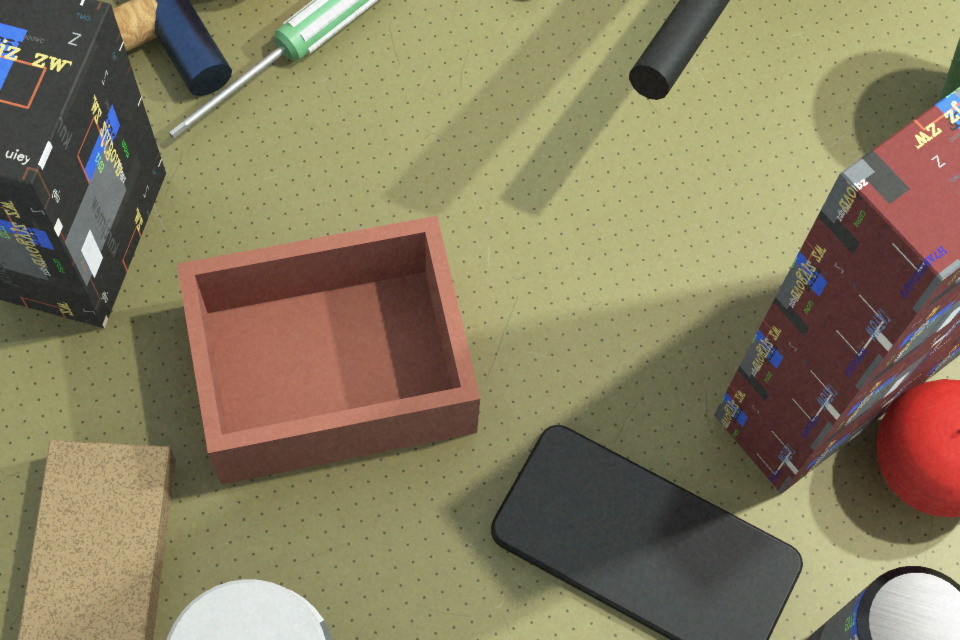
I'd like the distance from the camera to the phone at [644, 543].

about 79.7 cm

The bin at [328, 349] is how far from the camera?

about 83.7 cm

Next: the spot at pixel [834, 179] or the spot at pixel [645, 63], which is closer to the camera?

the spot at pixel [645, 63]

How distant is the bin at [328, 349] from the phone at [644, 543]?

about 19.5 cm

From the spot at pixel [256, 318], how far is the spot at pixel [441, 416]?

about 12.5 cm

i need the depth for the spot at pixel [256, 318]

about 84.3 cm

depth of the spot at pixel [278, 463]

about 79.9 cm

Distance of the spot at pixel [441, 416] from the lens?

about 78.7 cm

